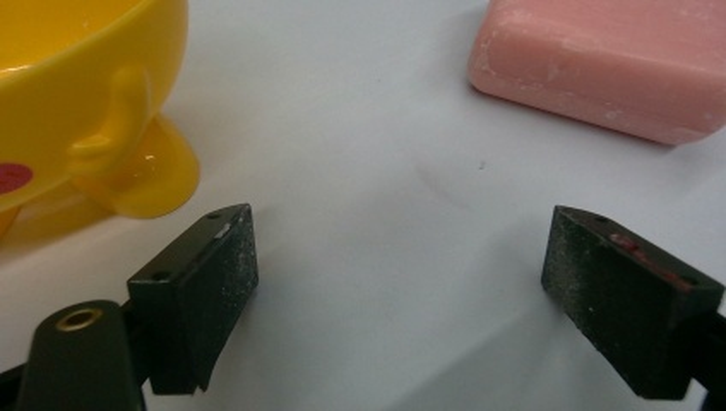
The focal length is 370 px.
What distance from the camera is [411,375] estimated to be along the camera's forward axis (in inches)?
3.51

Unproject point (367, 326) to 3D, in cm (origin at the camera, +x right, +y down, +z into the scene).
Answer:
(0.1, 3.1, 9.5)

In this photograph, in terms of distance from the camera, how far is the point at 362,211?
0.363 ft

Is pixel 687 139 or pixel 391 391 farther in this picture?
pixel 687 139

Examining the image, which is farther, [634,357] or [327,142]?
[327,142]

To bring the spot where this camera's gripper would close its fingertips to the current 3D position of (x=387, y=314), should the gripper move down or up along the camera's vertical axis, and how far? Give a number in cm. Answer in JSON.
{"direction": "down", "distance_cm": 2.1}

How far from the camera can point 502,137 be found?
12.4 centimetres

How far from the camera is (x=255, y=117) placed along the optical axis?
0.421ft

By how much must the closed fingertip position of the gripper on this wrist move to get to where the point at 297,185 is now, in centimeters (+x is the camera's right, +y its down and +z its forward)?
(-3.0, -1.4, 0.1)

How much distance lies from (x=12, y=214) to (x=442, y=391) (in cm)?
12.7

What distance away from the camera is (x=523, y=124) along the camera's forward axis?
12.7 centimetres

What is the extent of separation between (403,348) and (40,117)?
88 millimetres

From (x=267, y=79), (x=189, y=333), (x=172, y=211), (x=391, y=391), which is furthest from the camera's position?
(x=267, y=79)

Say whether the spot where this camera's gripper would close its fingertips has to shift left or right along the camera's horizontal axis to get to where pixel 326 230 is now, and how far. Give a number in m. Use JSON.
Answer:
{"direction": "left", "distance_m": 0.020}

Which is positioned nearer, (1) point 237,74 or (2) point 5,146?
(2) point 5,146

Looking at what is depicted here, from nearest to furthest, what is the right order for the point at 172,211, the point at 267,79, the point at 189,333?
the point at 189,333
the point at 172,211
the point at 267,79

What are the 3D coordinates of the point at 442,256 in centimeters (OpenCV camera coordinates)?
(2.2, 1.4, 10.4)

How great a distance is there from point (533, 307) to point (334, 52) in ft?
0.371

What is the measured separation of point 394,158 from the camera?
12.0cm

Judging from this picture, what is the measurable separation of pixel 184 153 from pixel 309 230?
0.044 meters

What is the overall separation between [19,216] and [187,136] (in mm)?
52

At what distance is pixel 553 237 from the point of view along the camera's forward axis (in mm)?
85

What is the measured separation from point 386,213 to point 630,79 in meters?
0.080

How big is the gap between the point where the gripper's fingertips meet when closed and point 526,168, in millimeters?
47

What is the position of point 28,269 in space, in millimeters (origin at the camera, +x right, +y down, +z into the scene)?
(-92, 18, 101)

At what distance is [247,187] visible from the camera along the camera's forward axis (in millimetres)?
114

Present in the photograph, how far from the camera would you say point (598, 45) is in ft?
0.349
